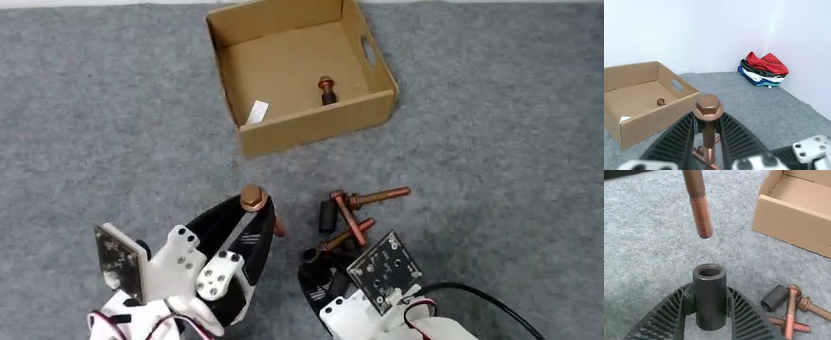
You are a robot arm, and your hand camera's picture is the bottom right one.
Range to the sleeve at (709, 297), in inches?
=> ~4.5 inches
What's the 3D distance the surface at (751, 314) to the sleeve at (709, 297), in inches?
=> ~1.0 inches
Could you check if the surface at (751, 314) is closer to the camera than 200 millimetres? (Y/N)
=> Y
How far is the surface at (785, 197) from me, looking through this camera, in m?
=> ~0.380 metres
